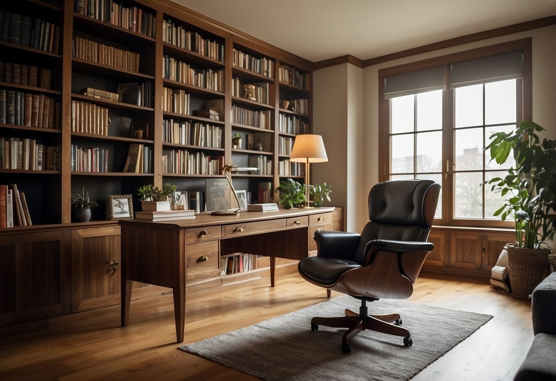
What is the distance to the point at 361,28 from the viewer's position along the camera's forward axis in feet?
13.8

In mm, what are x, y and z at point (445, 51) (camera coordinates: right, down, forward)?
(1853, -1536, 4645)

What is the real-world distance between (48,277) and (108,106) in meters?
1.42

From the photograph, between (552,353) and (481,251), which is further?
(481,251)

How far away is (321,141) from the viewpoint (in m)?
4.11

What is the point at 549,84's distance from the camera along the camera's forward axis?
4.01m

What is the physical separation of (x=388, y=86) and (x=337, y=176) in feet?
4.14

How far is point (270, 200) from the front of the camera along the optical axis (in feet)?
15.6

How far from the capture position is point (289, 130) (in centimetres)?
506

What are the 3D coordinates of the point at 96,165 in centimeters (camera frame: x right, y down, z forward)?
(-141, -20, 328)

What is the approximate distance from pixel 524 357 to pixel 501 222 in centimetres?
231

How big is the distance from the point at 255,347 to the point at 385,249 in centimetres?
95

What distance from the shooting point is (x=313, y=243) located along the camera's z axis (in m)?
3.79

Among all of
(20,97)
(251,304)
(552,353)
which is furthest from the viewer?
(251,304)

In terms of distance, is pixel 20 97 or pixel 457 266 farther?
pixel 457 266

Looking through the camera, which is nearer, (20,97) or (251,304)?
(20,97)

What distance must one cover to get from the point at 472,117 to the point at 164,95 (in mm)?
3201

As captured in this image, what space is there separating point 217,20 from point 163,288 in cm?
254

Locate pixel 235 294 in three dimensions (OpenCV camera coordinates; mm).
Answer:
(-381, 929, 3762)

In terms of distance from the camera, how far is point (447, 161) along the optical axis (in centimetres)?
464

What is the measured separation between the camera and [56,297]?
2.87m

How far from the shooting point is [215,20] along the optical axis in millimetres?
4008

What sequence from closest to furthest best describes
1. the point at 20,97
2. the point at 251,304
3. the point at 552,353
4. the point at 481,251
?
1. the point at 552,353
2. the point at 20,97
3. the point at 251,304
4. the point at 481,251
